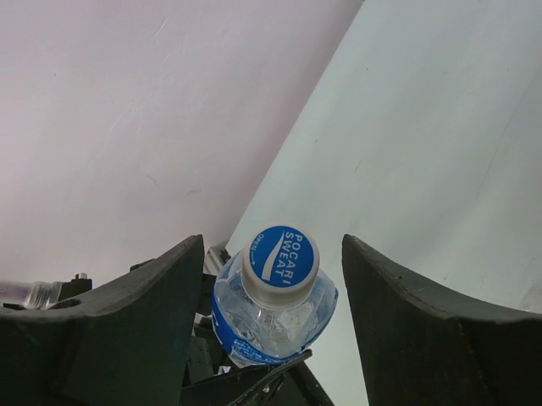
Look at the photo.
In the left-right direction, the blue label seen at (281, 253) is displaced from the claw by 0.4 centimetres to the right.
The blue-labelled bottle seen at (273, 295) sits 2.7 centimetres from the gripper's fingertips.
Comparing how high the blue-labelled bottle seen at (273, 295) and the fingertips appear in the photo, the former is lower.
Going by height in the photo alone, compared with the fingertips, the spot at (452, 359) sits lower.
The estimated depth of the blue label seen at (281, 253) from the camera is 15.1 centimetres.
